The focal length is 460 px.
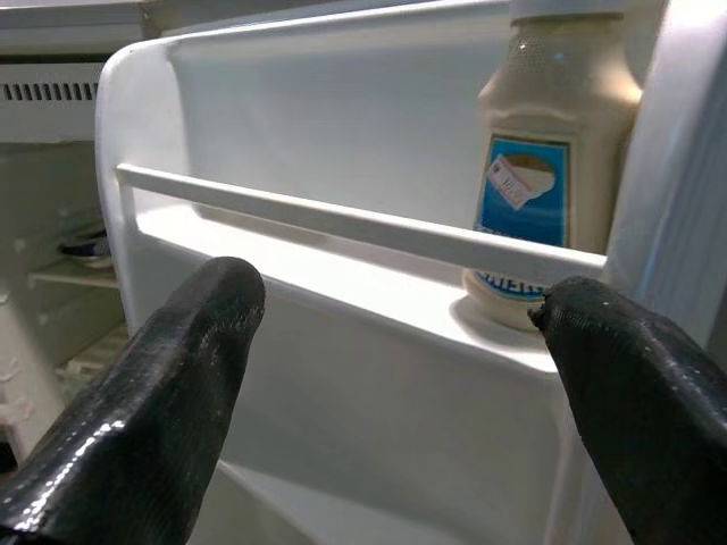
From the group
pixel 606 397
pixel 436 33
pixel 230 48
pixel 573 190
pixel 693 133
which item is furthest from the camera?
pixel 230 48

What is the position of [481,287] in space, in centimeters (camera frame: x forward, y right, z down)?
(17.4, 4.5, 0.7)

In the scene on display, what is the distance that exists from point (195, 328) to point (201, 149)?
1.039ft

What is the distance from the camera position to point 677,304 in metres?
0.131

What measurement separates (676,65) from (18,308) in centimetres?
88.2

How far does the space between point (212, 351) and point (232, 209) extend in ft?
0.657

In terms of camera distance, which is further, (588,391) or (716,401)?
(588,391)

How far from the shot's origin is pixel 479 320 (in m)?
0.186

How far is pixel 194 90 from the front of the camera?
0.332 meters

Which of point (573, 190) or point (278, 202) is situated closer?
point (573, 190)

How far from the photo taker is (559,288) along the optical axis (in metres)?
0.097

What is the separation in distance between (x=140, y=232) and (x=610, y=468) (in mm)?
333

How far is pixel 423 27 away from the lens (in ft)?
0.697

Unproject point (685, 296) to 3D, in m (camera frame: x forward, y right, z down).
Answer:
(0.129, 0.093, 0.008)

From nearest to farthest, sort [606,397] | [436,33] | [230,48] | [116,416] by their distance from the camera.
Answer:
[116,416], [606,397], [436,33], [230,48]

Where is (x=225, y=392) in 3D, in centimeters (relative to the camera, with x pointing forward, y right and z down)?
(8.0, -2.4, 2.2)

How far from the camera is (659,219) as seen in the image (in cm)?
12.7

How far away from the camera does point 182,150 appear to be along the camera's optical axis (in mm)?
353

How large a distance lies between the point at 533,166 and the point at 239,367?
0.124 metres

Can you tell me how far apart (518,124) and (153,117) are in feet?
0.922

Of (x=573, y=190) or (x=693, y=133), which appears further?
(x=573, y=190)

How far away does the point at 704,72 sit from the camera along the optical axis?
0.119 meters

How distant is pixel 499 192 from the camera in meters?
0.172
